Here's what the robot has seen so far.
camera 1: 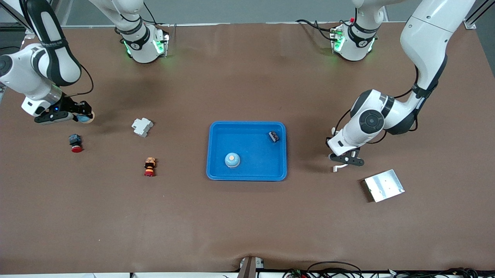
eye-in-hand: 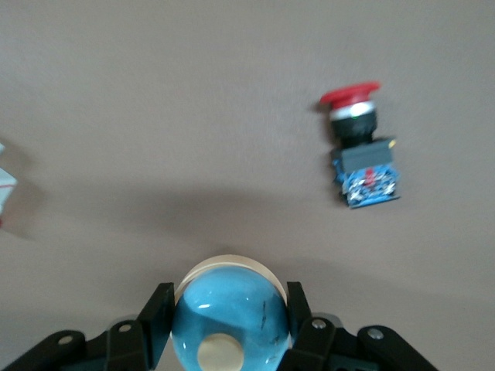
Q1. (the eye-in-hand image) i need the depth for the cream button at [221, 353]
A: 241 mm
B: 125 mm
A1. B

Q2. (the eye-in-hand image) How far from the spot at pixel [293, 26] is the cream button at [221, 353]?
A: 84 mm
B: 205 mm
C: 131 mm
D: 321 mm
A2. B

